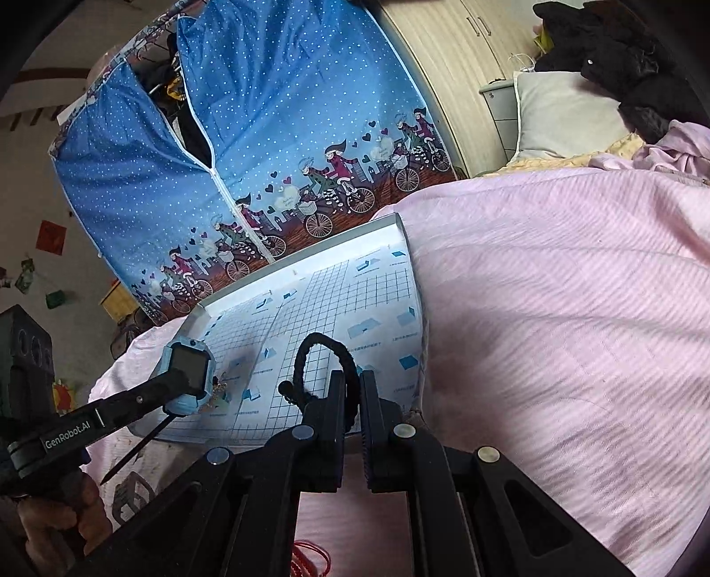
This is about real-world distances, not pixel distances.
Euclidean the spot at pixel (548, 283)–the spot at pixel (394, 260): 16 cm
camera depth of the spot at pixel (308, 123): 73 cm
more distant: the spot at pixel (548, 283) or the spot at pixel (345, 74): the spot at pixel (345, 74)
